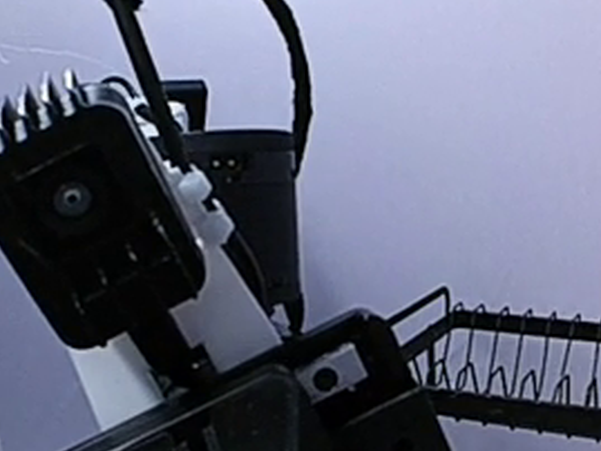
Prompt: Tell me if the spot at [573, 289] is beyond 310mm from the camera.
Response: yes

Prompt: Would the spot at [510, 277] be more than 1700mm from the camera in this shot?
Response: no

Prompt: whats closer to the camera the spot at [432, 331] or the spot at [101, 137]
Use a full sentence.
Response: Comparing the spot at [432, 331] with the spot at [101, 137], the nearer to the camera is the spot at [101, 137].

